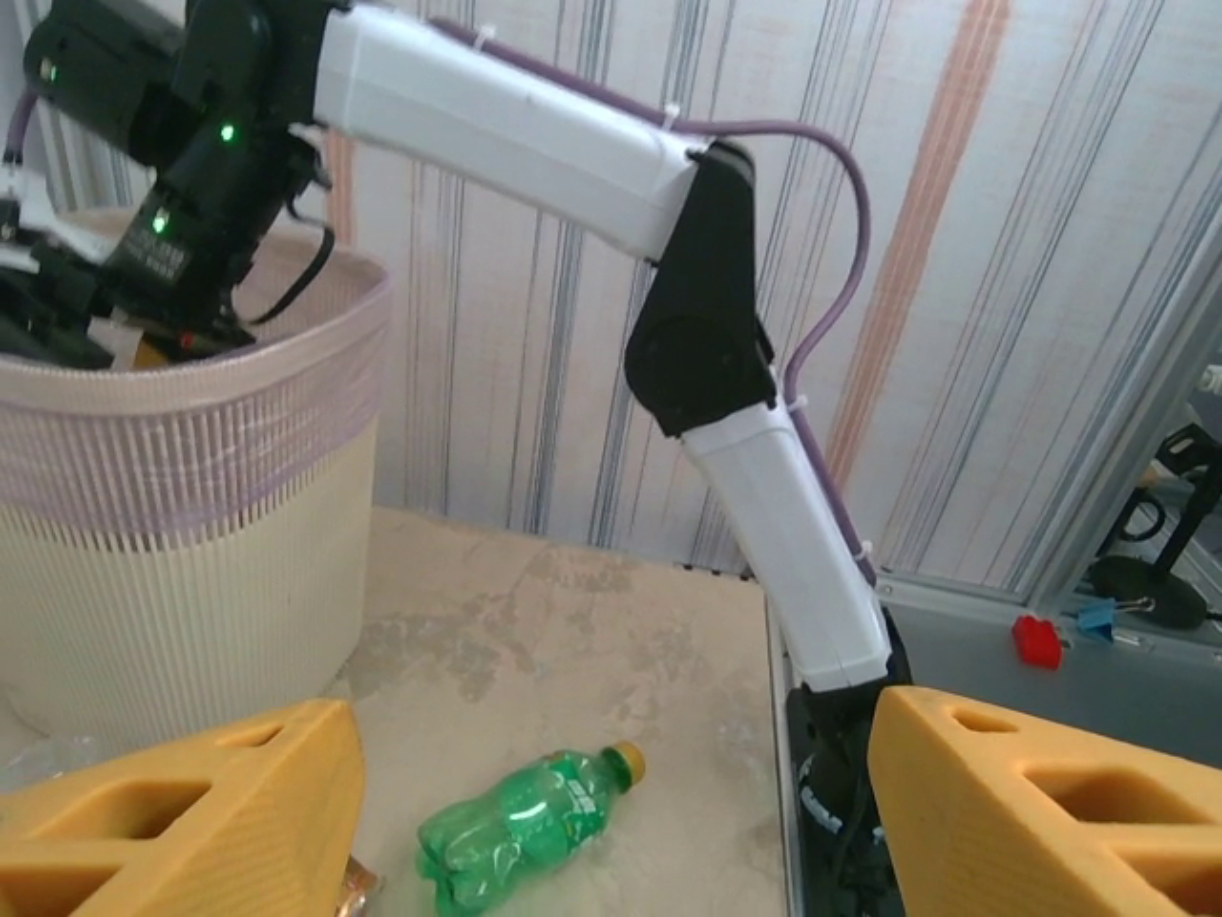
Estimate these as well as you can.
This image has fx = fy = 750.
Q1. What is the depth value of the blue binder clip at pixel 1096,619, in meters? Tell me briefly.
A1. Estimated at 0.753 metres.

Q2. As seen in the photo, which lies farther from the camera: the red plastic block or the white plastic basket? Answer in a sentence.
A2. That's the red plastic block.

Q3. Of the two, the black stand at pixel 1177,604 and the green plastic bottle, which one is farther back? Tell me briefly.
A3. Farther: the black stand

